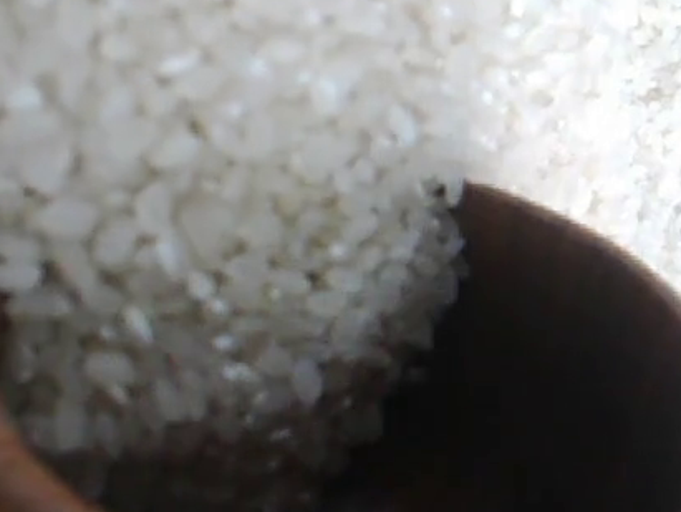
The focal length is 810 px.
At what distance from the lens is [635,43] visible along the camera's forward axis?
0.146 meters

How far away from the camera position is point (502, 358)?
109 millimetres

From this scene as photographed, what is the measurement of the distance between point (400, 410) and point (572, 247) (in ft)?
0.105

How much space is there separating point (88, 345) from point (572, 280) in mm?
57

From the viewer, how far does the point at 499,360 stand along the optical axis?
0.358ft

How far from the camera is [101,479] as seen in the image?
8.7 cm

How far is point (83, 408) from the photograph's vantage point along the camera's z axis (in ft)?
0.275

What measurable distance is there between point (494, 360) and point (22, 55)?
69 mm

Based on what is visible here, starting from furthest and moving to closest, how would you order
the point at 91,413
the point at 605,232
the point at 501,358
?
the point at 605,232, the point at 501,358, the point at 91,413

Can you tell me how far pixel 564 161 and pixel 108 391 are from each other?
0.271ft

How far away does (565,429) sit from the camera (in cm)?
10.4

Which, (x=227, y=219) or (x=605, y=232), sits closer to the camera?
(x=227, y=219)

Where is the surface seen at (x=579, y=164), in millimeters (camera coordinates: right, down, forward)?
(39, -15, 137)

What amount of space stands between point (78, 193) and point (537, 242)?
5.6cm

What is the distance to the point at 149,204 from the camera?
84 mm

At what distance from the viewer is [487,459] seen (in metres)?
0.111

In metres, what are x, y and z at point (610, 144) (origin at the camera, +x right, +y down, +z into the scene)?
(0.046, -0.019, 0.145)

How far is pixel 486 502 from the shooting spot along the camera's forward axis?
4.33 inches

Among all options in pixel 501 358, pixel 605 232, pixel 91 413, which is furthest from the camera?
pixel 605 232

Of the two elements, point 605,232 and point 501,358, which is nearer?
point 501,358

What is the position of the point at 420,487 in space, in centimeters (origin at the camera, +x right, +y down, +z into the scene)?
(1.1, 3.2, 11.2)
